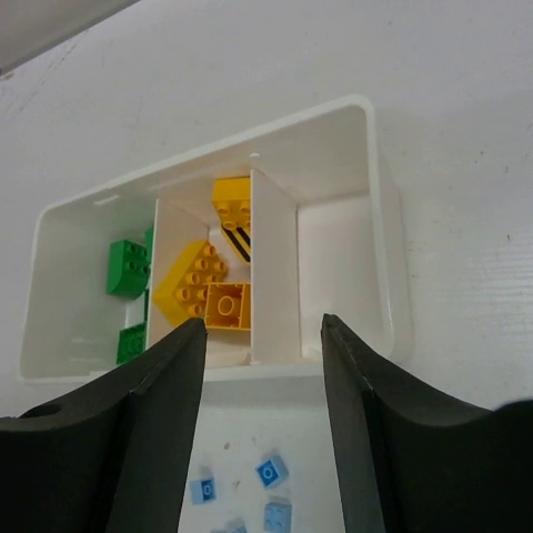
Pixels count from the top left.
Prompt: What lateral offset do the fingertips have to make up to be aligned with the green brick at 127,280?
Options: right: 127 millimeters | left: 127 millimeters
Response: left: 127 millimeters

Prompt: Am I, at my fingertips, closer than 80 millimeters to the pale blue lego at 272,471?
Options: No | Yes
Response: No

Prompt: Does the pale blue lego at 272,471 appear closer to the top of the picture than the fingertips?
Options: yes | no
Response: no

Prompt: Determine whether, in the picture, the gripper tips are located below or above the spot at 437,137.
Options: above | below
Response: below

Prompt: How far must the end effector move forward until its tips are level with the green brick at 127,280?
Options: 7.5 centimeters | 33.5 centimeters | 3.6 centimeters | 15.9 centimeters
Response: 15.9 centimeters

